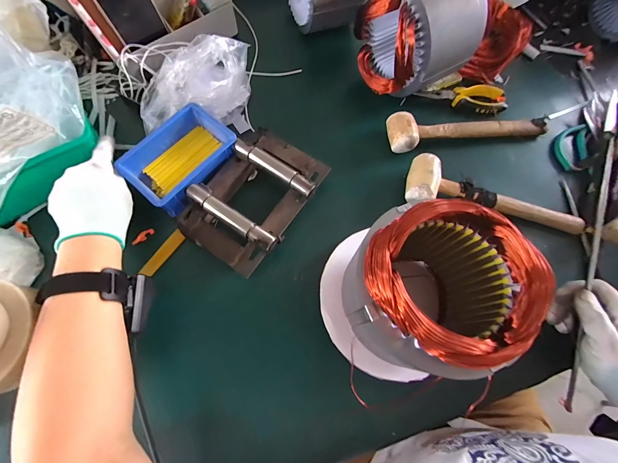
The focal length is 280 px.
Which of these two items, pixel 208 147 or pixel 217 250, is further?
pixel 208 147

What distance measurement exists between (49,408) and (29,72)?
408mm

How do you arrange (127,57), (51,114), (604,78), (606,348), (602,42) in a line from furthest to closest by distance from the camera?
1. (602,42)
2. (604,78)
3. (127,57)
4. (51,114)
5. (606,348)

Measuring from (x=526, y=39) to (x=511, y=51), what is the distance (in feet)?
0.155

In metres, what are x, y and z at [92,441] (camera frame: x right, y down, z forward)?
(-0.167, 0.162, 0.220)

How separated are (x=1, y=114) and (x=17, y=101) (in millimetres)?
78

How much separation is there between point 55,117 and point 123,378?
1.150 ft

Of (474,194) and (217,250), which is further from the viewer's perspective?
(474,194)

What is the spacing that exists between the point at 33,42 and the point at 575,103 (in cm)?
91.7

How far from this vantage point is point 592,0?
632 millimetres

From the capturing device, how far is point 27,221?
0.416 metres

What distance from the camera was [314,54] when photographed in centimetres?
54.8

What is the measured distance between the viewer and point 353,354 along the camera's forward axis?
0.353 m

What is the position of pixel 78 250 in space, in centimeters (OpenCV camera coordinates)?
(-24.3, 2.0, 30.1)

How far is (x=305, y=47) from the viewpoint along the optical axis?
55.2cm

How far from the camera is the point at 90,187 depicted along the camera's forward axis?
325 millimetres

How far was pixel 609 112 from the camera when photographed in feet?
1.653

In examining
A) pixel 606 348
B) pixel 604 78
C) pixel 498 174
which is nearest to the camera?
pixel 606 348

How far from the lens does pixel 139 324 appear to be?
33.8cm

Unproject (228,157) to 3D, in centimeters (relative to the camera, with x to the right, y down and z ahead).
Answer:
(-11.9, -10.9, 41.8)

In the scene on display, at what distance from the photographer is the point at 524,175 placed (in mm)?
490

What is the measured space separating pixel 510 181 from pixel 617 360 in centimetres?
29.8

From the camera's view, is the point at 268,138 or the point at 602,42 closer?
the point at 268,138
